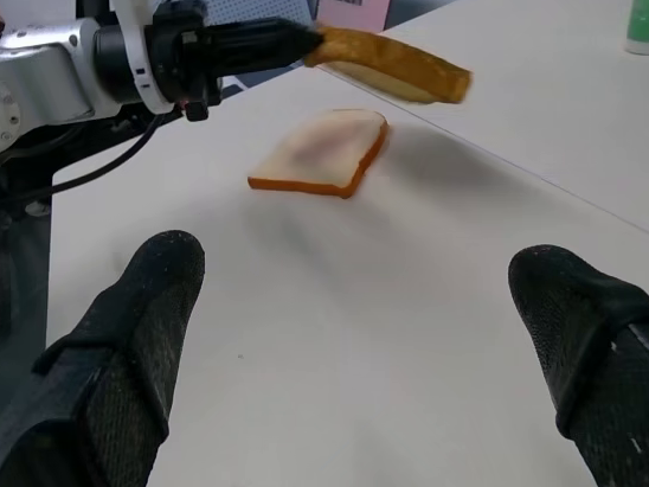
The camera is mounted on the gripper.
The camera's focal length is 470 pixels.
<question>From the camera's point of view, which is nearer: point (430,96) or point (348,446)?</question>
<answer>point (348,446)</answer>
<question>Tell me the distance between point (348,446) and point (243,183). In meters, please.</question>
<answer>roughly 0.300 m</answer>
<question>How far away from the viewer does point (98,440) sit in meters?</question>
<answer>roughly 0.059 m</answer>
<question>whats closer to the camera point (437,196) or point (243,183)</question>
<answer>point (437,196)</answer>
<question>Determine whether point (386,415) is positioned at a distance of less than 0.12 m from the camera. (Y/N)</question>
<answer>N</answer>
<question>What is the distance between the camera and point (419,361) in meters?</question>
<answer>roughly 0.253 m</answer>
